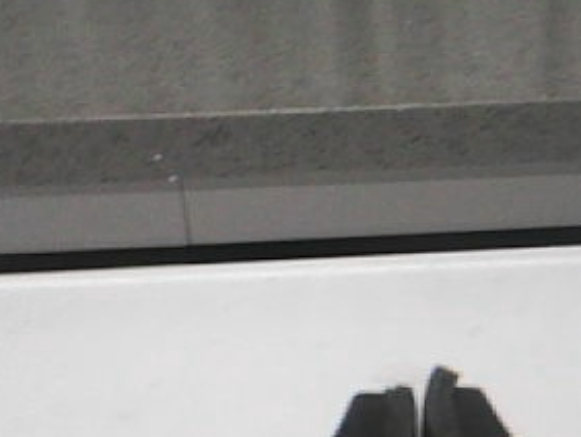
the spot at (266, 155) camera depth = 56 centimetres
the spot at (281, 316) camera depth = 54 centimetres
the spot at (297, 413) camera depth = 47 centimetres
the spot at (240, 223) camera depth = 59 centimetres
the spot at (349, 102) camera depth = 56 centimetres
